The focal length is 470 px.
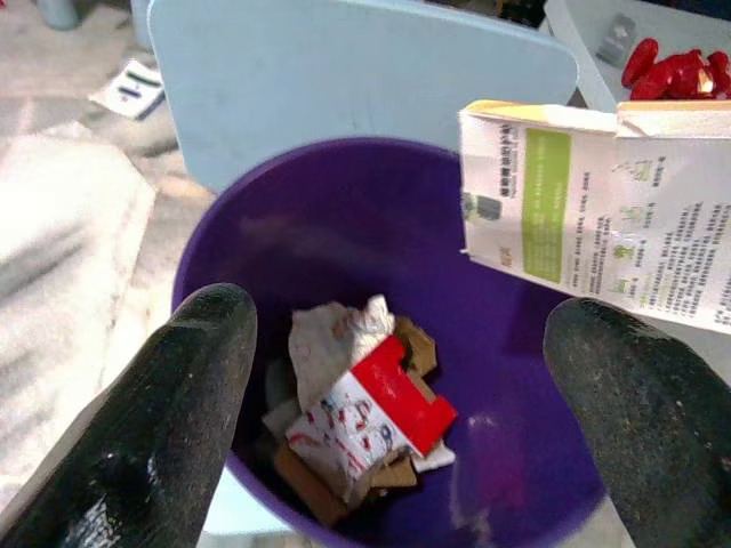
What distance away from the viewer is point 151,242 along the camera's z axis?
0.941 metres

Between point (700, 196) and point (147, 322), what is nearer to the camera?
point (700, 196)

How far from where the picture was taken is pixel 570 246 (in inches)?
10.17

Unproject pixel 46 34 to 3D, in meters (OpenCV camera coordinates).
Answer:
(-0.851, -0.637, 1.218)

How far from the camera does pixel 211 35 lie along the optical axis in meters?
0.374

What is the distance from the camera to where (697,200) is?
7.89 inches

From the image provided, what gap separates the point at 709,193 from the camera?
0.196m

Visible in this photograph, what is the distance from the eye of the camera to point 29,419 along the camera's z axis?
0.716 metres

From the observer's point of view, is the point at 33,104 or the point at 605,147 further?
the point at 33,104

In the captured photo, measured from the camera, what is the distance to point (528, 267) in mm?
291

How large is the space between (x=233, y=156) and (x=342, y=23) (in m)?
0.163

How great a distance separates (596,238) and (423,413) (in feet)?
0.870

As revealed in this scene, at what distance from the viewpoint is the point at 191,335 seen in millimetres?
74

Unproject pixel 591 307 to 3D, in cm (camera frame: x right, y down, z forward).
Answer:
(4.5, 0.7, 9.4)

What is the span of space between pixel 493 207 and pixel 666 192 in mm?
92

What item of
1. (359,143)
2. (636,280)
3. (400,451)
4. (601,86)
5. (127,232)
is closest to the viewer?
(636,280)

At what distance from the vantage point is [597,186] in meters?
0.226

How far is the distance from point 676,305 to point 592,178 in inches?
3.16

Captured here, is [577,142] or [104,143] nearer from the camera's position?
[577,142]

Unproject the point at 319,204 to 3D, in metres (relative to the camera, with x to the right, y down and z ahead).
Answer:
(-0.040, -0.057, 0.375)

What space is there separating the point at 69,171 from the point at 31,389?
49.6 centimetres

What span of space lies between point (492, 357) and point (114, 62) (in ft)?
4.205

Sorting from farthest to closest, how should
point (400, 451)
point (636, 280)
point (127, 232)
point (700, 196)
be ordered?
point (127, 232) → point (400, 451) → point (636, 280) → point (700, 196)
